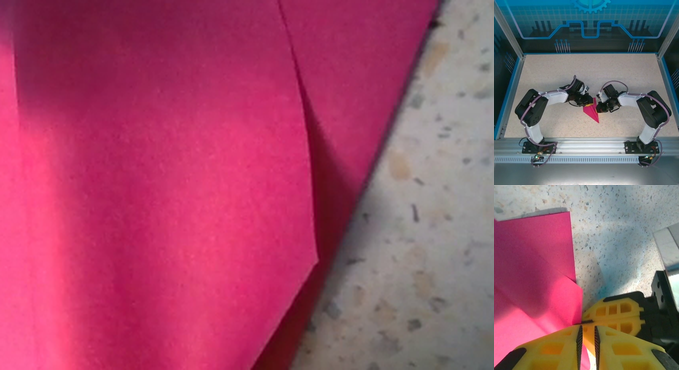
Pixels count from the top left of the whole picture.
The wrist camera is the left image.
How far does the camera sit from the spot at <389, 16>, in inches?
2.8 in

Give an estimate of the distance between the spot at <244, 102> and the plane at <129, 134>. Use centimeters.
1.7 cm

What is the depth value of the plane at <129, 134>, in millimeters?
85 mm

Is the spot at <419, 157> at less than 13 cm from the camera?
yes

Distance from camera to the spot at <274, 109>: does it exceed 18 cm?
no

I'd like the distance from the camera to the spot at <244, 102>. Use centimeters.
7.8 cm

